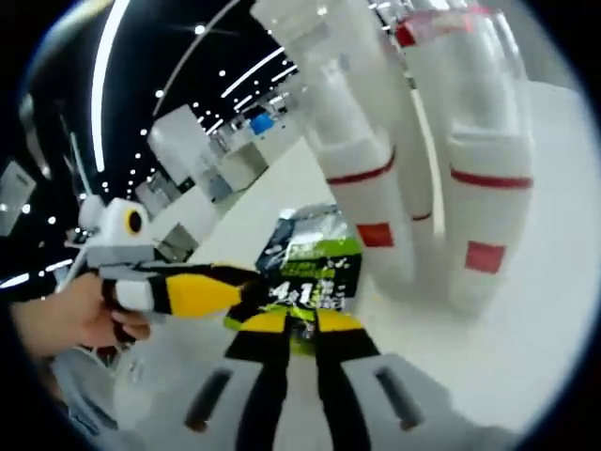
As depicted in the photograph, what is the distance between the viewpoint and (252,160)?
3.370 metres

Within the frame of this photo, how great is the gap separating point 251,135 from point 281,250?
3.006 m

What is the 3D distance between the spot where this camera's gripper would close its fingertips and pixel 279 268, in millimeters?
62

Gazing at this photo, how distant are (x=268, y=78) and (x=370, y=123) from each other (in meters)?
5.839

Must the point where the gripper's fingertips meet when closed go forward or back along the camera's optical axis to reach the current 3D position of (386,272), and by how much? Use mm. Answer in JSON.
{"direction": "back", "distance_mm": 30}

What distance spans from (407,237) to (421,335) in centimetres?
5.7

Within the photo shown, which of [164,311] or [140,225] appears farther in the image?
[140,225]

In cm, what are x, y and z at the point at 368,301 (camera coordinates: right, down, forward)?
(4.3, 5.0, 11.5)

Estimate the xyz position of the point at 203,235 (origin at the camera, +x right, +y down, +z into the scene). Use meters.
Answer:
(-0.941, 0.116, 1.718)

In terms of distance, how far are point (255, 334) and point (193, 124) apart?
493.0 cm

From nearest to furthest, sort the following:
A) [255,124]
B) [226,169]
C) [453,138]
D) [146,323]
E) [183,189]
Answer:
[453,138] < [146,323] < [255,124] < [226,169] < [183,189]

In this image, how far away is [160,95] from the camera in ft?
7.794

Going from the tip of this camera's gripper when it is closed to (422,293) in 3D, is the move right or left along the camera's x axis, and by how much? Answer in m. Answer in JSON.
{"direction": "right", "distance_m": 0.061}

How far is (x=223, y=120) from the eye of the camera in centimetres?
443.0

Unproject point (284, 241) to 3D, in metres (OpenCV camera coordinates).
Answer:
(-0.019, 0.019, 0.208)

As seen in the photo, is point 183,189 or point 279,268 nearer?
point 279,268

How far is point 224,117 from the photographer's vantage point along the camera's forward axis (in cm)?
442.5

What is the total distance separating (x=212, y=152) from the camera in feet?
11.342

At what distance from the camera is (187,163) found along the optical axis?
3.514 metres

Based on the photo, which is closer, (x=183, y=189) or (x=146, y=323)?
(x=146, y=323)

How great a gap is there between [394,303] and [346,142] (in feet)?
0.316

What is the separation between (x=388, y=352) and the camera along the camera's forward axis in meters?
0.082

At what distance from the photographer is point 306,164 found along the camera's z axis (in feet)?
1.257

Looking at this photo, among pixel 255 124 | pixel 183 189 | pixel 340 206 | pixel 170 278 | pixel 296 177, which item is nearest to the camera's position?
pixel 340 206

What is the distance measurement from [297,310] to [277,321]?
39 millimetres

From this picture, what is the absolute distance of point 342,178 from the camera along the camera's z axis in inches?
2.73

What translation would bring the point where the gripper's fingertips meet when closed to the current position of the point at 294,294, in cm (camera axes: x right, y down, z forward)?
(-1.7, 0.0, 1.8)
